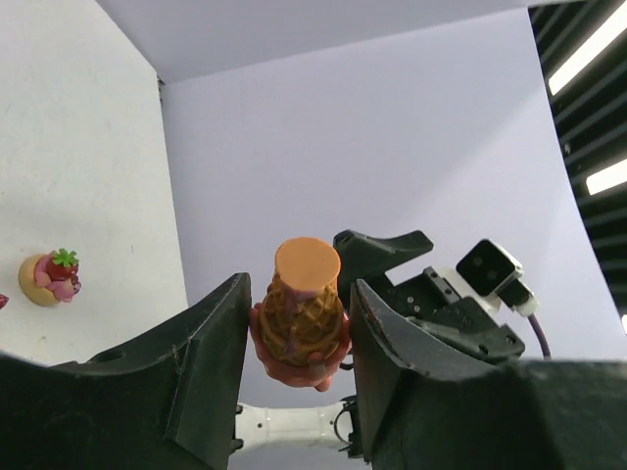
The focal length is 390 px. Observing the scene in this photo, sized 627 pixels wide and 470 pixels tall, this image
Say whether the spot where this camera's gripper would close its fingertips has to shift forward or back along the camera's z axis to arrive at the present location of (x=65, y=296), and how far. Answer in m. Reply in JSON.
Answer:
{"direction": "forward", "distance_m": 0.291}

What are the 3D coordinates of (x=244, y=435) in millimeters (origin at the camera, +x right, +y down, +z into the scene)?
(-92, 268, 524)

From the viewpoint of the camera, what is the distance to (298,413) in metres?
0.579

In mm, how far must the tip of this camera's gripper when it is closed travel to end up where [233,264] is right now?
774

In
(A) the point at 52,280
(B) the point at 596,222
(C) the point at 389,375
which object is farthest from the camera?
(B) the point at 596,222

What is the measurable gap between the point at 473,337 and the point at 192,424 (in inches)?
9.48

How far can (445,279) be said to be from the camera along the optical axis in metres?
0.346

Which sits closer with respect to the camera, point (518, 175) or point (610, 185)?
point (518, 175)

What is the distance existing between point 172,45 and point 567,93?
2762 mm

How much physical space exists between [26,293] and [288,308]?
421 millimetres

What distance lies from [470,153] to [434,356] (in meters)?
0.936

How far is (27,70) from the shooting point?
492 mm

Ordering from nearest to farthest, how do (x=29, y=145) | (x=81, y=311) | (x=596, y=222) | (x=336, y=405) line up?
(x=29, y=145) < (x=81, y=311) < (x=336, y=405) < (x=596, y=222)

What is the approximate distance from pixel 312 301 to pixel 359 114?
2.913 ft

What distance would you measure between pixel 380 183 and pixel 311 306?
81.6 centimetres

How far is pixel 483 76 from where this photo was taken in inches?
36.91

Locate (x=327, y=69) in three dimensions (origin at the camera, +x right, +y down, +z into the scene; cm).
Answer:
(4.1, -43.1, 96.9)

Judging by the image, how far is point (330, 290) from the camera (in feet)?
0.420

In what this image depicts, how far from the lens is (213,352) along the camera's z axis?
9.1 centimetres

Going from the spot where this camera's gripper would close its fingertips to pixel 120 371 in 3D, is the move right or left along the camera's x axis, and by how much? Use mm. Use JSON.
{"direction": "left", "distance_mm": 21}

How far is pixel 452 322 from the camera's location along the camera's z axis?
30.5cm

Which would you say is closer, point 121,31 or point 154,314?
point 154,314

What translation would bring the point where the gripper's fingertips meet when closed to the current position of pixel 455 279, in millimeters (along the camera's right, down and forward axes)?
(136, 19, 201)

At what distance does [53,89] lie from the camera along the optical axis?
53.4 cm

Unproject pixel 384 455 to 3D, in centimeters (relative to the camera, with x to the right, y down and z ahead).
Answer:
(1.4, 4.3, 7.5)

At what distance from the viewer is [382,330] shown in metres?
0.090
